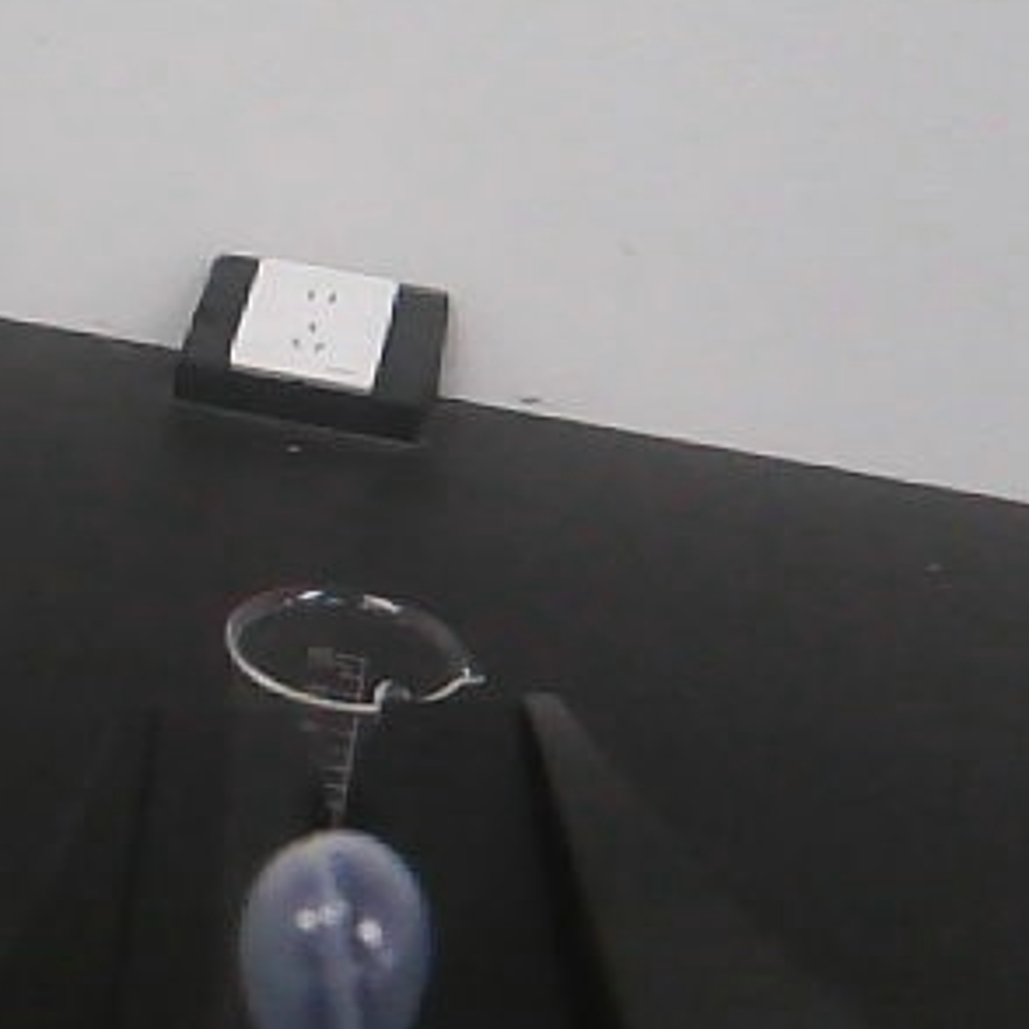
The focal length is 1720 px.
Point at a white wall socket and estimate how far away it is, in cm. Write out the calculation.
Position in the image: (316, 320)
Opposite edges: (246, 310), (387, 338)
Size in pixels = √((387 − 246)² + (338 − 310)²) = 144 px
True size ≈ 8.3 cm
Distance from the camera = focal length × true size / size in pixels = 1720 × 8.3 / 144 = 99.1 cm
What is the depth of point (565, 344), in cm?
102.1
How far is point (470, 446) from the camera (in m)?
0.972
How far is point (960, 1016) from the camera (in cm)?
55.1
